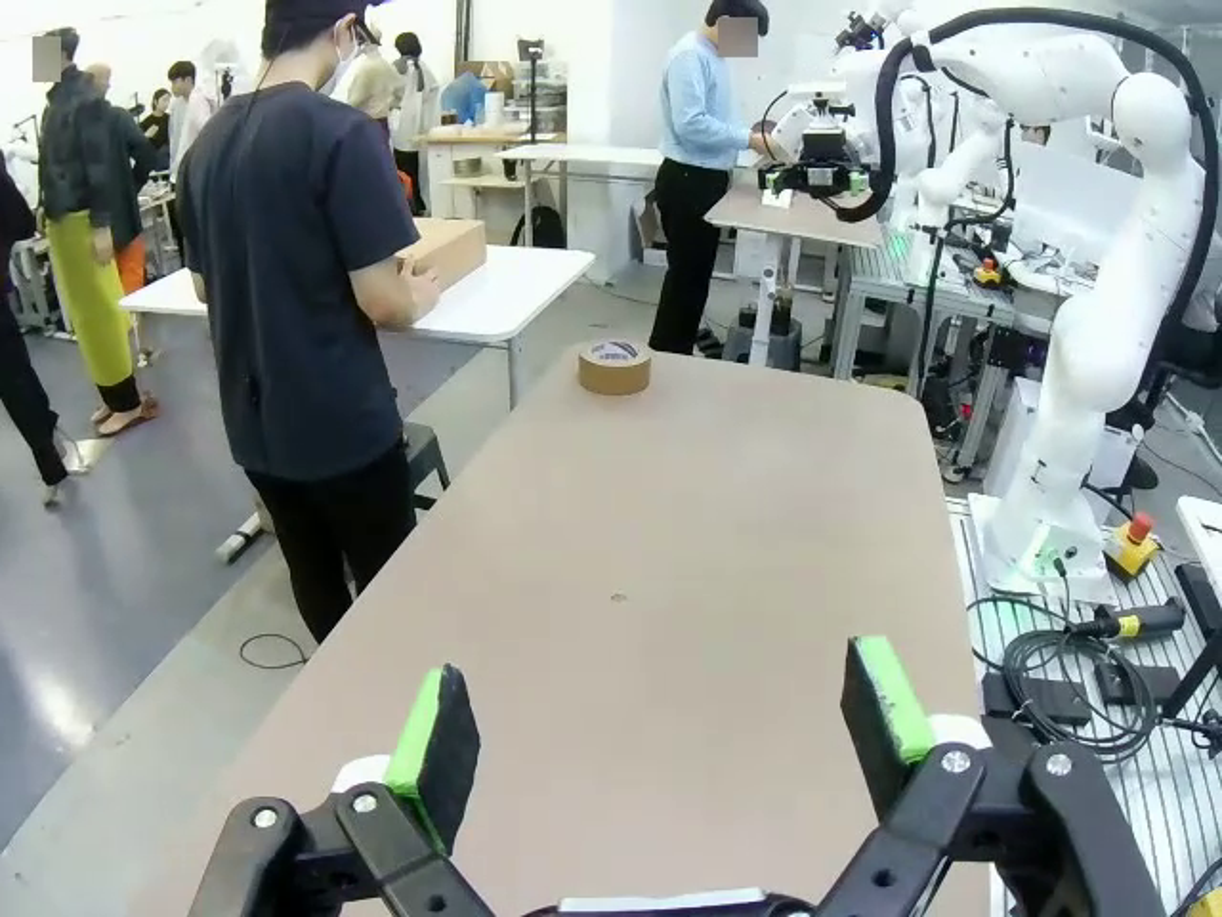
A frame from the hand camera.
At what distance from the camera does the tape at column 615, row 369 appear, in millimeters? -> 986 mm
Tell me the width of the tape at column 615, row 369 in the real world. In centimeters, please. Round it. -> 10 cm
